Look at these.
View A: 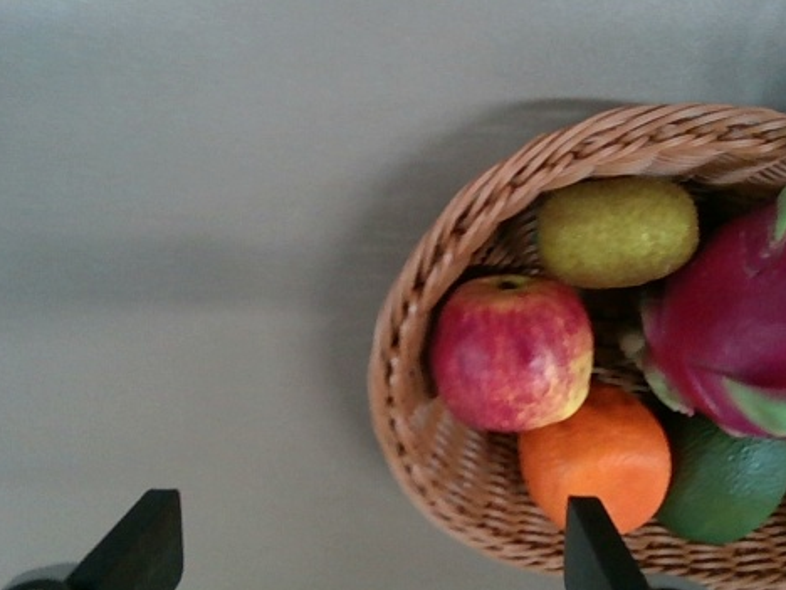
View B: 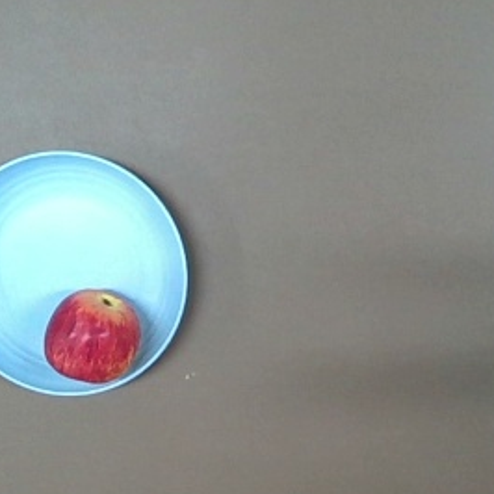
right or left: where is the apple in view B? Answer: left
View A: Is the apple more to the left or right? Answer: right
